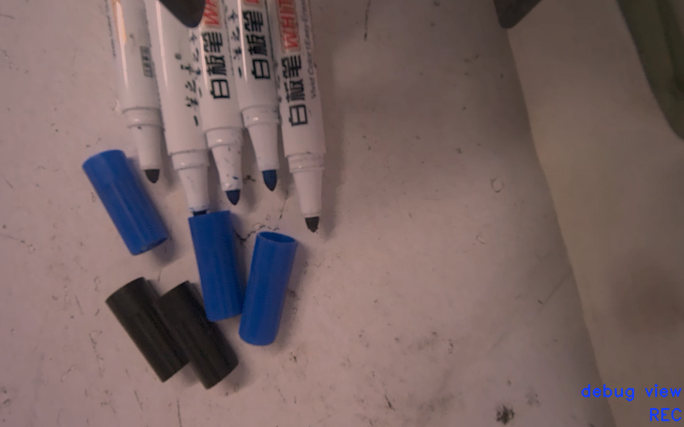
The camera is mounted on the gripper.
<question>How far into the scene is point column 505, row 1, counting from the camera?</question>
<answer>87 mm</answer>
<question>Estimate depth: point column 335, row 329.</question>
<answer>127 mm</answer>
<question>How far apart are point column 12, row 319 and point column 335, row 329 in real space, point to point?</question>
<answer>133 mm</answer>
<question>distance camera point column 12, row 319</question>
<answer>147 mm</answer>
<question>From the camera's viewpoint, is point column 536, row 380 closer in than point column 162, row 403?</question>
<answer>Yep</answer>
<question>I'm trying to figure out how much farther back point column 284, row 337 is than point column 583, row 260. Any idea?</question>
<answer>32 mm</answer>
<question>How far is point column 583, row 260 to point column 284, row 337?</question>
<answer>98 mm</answer>
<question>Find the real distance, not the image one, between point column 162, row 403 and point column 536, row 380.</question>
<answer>136 mm</answer>
